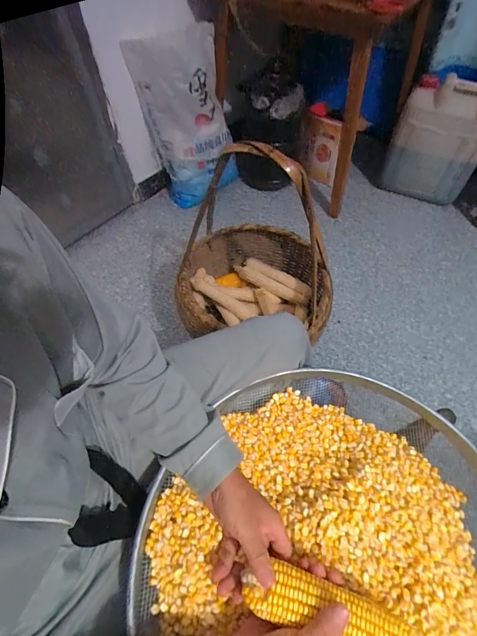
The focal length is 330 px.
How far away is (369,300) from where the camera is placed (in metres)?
1.149

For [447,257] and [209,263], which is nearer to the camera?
[209,263]

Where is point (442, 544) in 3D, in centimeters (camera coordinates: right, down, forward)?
(27.6, 30.6, 44.5)

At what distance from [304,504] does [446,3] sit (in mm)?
1589

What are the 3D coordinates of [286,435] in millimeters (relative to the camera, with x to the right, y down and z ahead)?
(76, 186, 519)

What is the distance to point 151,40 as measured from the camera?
886mm

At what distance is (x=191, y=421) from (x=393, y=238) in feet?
3.947

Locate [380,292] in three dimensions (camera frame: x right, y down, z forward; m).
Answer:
(0.503, -0.089, 1.161)

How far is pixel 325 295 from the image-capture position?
76.5 centimetres

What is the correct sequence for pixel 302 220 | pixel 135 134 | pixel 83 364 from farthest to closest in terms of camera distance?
pixel 302 220 > pixel 135 134 > pixel 83 364

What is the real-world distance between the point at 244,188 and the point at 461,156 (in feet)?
2.804

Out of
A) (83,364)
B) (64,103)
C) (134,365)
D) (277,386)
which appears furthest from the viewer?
(64,103)

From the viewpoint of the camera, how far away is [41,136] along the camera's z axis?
1.063 meters

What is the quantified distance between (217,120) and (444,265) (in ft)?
3.210

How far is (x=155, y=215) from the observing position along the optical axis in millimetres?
1317

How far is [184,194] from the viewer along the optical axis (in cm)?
126.1

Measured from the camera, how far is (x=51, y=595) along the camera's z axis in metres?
0.348

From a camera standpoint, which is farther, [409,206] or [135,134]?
[409,206]

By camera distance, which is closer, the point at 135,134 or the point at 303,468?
the point at 303,468

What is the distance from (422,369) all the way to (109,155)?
128.6 centimetres

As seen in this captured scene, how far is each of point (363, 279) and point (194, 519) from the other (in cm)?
100.0

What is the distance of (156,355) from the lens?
44.9 centimetres

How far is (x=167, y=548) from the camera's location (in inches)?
16.47
